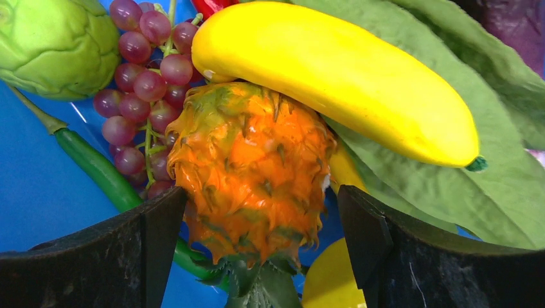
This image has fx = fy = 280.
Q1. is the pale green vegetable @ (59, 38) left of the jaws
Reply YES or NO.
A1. YES.

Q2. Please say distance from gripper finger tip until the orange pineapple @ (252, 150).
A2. 33 millimeters.

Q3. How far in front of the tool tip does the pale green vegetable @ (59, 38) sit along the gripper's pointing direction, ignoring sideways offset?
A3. 48 millimeters.

